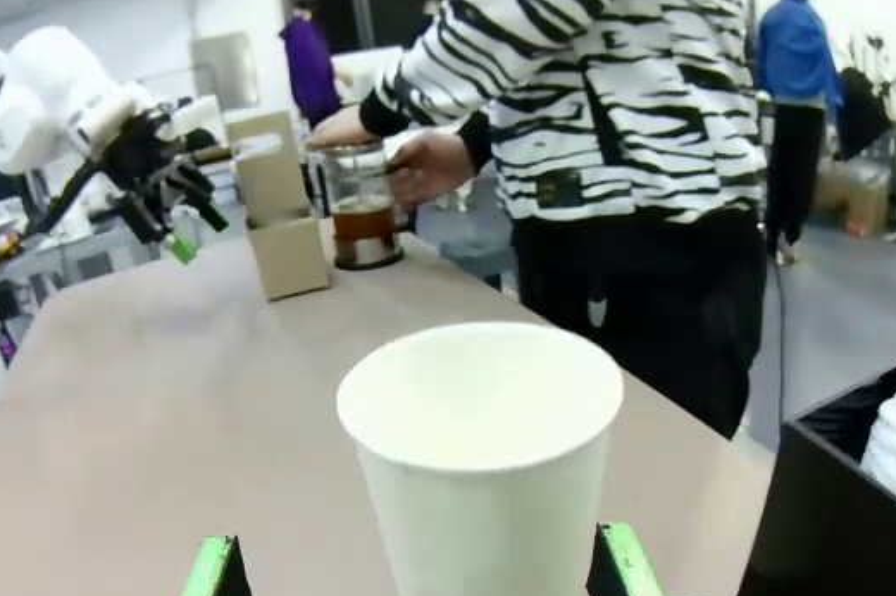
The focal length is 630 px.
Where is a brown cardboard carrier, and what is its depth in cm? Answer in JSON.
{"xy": [286, 233], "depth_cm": 73.4}
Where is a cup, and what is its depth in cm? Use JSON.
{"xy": [486, 507], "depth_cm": 16.2}
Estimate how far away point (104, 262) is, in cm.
227.3
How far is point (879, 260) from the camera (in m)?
2.84
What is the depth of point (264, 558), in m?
0.37
